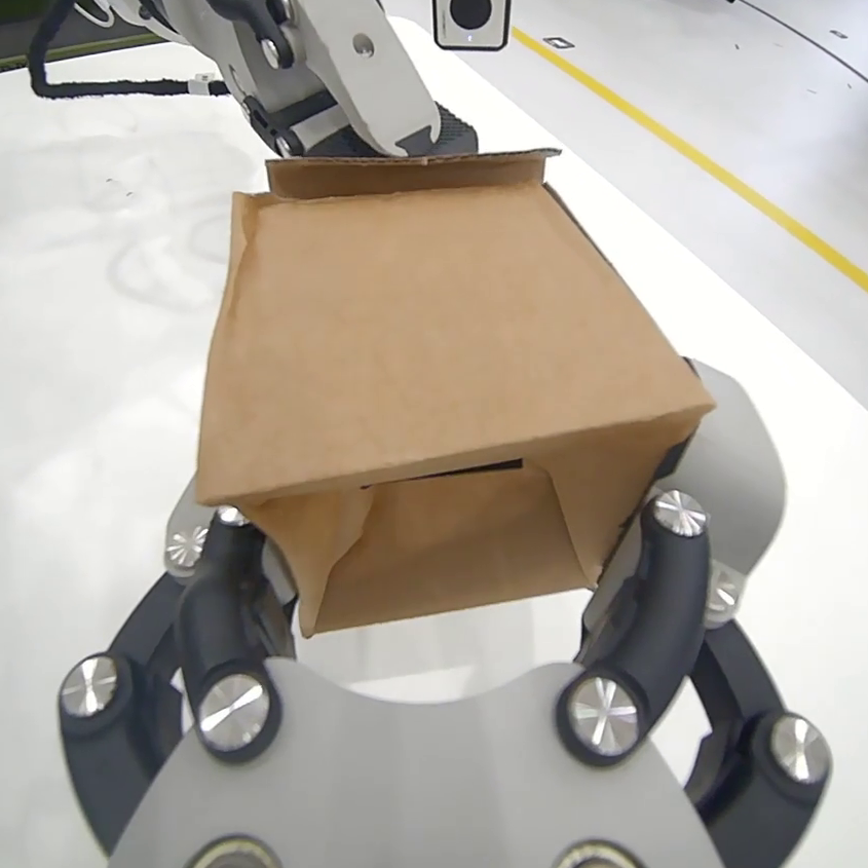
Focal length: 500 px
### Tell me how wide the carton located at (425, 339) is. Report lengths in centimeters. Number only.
9.6

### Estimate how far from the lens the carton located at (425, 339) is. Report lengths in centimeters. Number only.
10.2

